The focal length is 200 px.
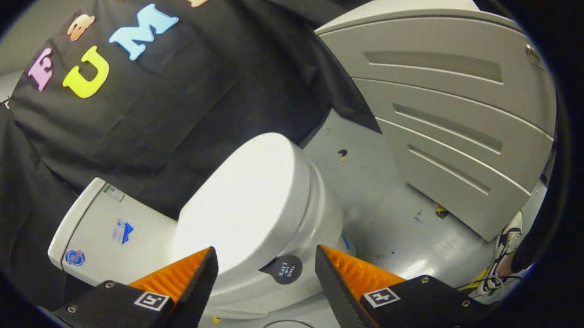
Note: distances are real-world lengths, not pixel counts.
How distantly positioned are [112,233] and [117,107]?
0.871 meters

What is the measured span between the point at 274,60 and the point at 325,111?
0.510 meters

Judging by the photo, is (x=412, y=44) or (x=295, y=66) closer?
(x=412, y=44)

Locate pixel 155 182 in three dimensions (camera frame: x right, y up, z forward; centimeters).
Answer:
(-80.5, -13.3, 101.5)

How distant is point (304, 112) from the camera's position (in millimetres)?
1264

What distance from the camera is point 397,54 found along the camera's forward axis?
7.99 inches

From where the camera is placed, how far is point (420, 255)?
16.85 inches

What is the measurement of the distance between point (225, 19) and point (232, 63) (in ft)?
1.143

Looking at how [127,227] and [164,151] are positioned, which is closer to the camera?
[127,227]

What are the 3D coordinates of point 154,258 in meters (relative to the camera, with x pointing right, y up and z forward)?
(-0.346, -0.289, 0.383)

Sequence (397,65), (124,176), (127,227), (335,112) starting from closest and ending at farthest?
1. (397,65)
2. (127,227)
3. (124,176)
4. (335,112)

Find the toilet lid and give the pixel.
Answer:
(244, 200)

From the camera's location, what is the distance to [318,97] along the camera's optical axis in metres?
1.268

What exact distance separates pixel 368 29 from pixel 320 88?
1065 millimetres

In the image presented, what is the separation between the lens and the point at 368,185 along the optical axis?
0.733m

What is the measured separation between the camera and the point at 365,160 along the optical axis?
0.825 m

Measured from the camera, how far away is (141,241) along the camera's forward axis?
0.395m

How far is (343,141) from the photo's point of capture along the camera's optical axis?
1017 mm
